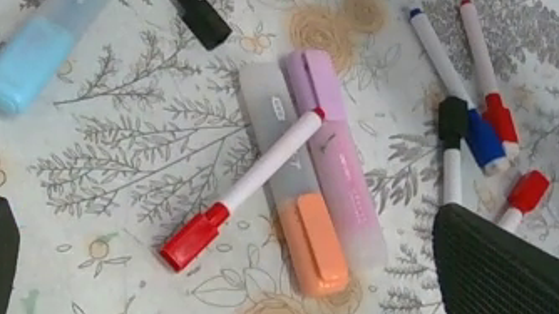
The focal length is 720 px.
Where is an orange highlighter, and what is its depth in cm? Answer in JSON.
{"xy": [293, 189], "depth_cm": 35.0}
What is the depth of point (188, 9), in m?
0.37
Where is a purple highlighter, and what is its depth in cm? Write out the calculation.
Location: (313, 81)
Edges: (304, 51), (370, 268)
Size in the image = √((370 - 304)² + (268 - 51)²) = 227 px
Real size ≈ 11.4 cm
Distance from the camera = focal length × real size / size in the image = 720 × 11.4 / 227 = 36.2 cm
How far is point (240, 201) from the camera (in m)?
0.32
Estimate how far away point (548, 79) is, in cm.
47.7
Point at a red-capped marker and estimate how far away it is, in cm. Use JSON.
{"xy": [194, 234], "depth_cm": 30.6}
